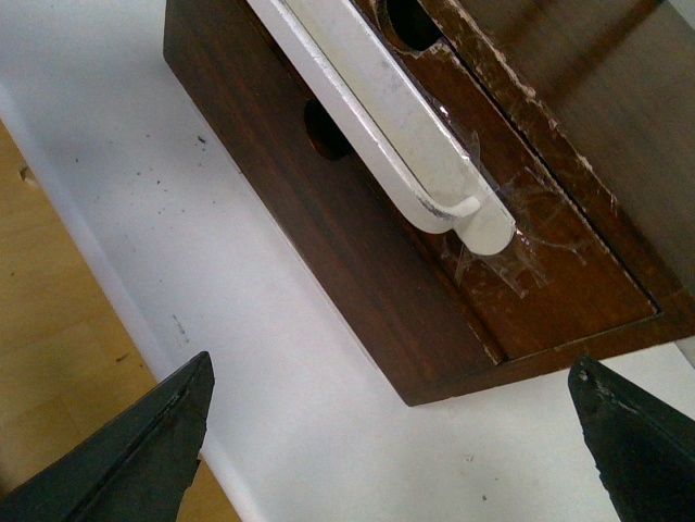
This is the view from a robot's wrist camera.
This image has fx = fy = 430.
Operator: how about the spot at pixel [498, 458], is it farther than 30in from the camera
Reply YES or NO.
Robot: NO
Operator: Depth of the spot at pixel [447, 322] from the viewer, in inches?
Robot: 9.6in
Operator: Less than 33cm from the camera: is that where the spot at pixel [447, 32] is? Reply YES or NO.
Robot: YES
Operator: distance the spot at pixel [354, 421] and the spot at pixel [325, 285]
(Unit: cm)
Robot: 10.2cm
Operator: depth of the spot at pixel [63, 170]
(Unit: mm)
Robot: 297mm
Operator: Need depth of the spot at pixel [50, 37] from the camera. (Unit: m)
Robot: 0.334m
